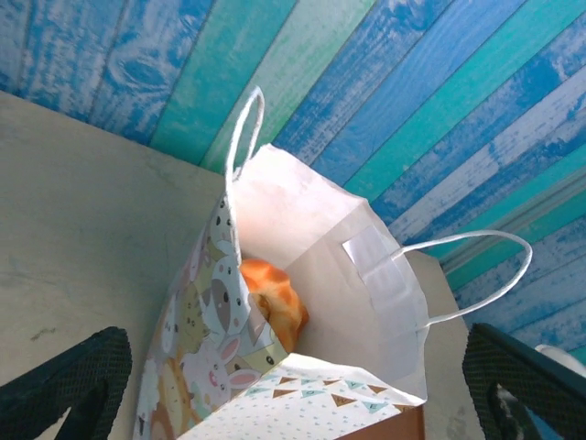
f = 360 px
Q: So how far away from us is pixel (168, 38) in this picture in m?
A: 0.499 m
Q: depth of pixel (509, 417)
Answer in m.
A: 0.080 m
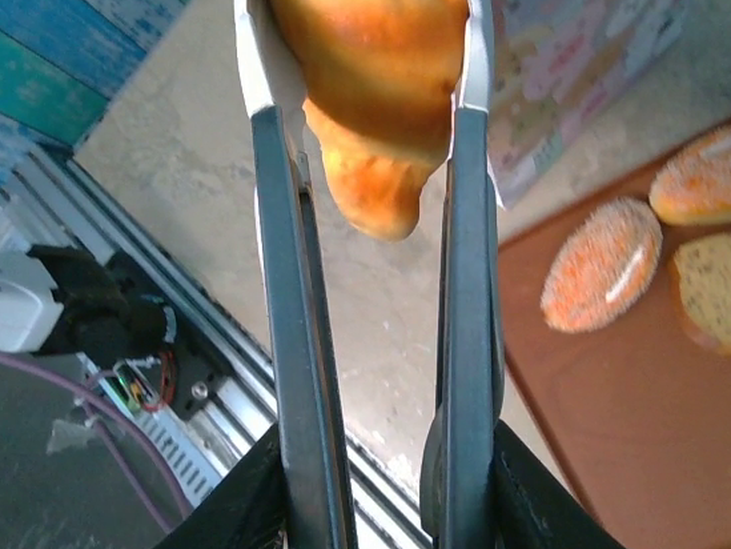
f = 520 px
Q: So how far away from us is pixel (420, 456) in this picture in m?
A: 0.431 m
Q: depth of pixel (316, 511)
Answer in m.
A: 0.076 m
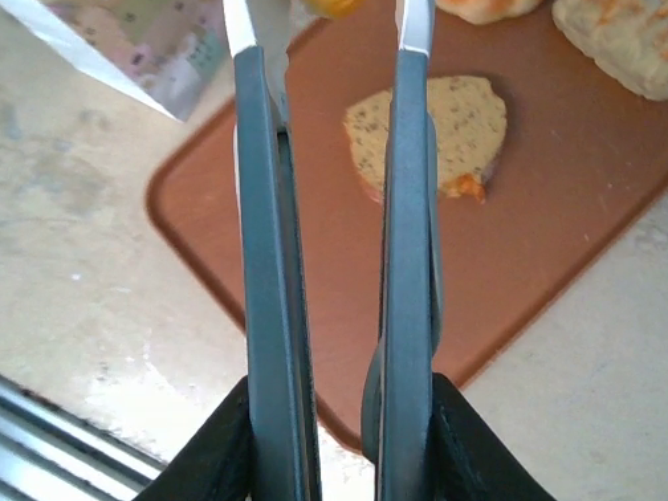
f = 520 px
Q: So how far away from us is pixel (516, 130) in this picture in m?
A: 0.371 m
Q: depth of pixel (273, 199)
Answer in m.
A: 0.091 m
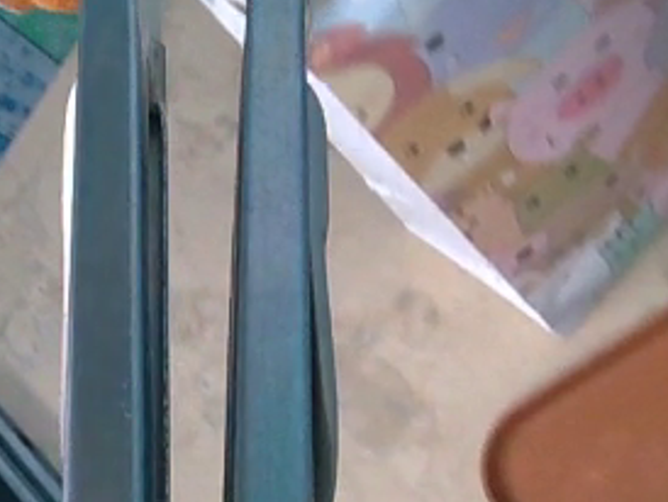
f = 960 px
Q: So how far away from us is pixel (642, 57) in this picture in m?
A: 0.358 m
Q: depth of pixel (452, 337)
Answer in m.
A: 0.506 m
